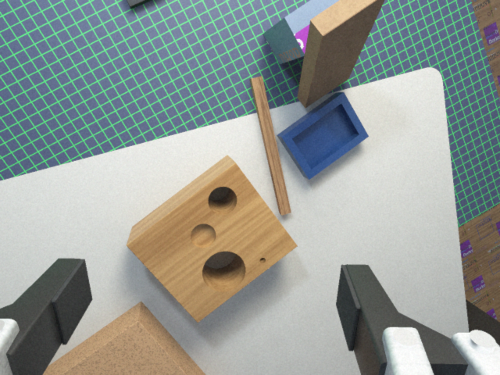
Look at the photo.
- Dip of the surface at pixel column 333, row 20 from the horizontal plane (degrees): 26 deg
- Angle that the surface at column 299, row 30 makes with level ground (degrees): 0 deg
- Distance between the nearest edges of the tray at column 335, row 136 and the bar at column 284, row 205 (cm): 0.4 cm
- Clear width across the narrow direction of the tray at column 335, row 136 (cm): 3.8 cm
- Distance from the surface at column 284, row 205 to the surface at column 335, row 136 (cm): 9.0 cm
